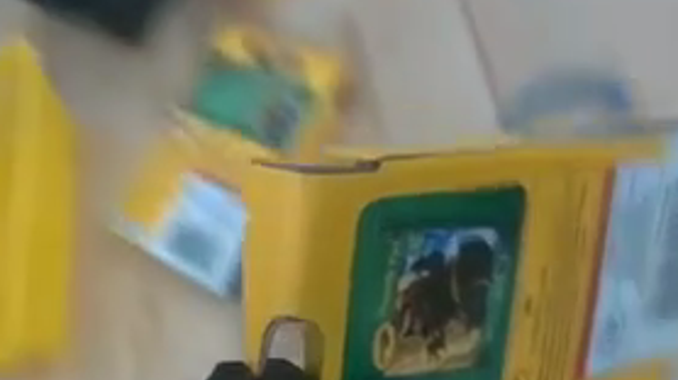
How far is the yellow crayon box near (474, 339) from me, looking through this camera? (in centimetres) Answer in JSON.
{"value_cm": 12.9}

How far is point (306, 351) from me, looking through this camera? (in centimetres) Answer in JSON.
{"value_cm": 10.5}

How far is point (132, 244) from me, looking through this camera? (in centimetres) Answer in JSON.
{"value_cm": 36.2}

